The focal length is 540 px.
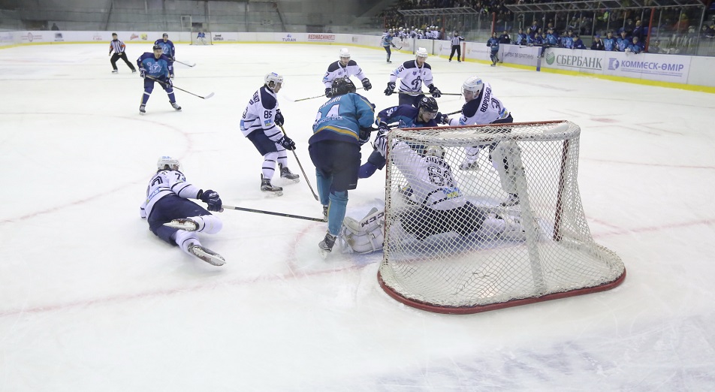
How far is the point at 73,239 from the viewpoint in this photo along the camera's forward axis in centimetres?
359

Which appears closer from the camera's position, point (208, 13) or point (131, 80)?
point (131, 80)

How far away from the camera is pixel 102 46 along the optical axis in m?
23.8

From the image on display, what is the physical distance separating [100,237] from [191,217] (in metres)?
0.78

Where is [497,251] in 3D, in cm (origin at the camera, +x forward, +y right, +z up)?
(309, 81, -32)

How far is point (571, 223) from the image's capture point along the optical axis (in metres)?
3.14

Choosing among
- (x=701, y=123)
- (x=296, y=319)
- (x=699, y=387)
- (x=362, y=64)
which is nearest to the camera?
(x=699, y=387)

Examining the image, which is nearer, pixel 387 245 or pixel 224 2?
pixel 387 245

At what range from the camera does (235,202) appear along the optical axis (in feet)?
14.4

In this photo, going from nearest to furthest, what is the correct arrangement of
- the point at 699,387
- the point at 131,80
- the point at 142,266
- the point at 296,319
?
the point at 699,387
the point at 296,319
the point at 142,266
the point at 131,80

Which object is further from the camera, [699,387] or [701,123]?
[701,123]

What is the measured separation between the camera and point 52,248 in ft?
11.3

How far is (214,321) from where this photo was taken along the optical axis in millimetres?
2613

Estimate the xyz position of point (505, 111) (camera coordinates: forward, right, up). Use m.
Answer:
(4.82, 1.32, 0.76)

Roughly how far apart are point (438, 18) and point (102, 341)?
22.8 metres

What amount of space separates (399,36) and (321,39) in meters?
6.92

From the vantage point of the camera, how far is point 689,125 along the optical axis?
7.63 m

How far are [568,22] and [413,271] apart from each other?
49.9ft

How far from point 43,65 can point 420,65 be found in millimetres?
12708

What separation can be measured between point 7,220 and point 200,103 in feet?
19.1

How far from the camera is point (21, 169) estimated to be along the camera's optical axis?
5277 millimetres

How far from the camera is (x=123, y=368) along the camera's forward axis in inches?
89.1

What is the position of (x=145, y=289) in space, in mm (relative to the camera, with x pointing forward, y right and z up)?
(2922, -1154, -509)
